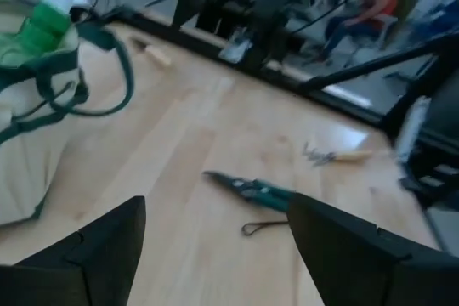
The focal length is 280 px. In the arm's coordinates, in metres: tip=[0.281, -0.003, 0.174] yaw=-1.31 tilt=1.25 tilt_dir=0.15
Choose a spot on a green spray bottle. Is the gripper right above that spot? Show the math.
Green spray bottle: pixel (42, 24)
Going straight down, the gripper lands: below the picture
Error right in the picture ~ -0.143 m
Error up in the picture ~ 0.193 m
Picture right, in the arm's axes = (cos(yaw), sin(yaw)) = (cos(-1.31), sin(-1.31)) = (0.258, -0.966)
Picture up, in the arm's axes = (-sin(yaw), cos(yaw)) = (0.966, 0.258)
Move = error right * picture right + error up * picture up = -0.143 * (0.258, -0.966) + 0.193 * (0.966, 0.258) = (0.150, 0.188) m
Goal = tip + move = (0.281, -0.003) + (0.150, 0.188) = (0.431, 0.185) m
Length of the move = sqrt(0.150**2 + 0.188**2) = 0.241 m
Lined up (within 0.02 m)? 0.241 >= 0.02, so no
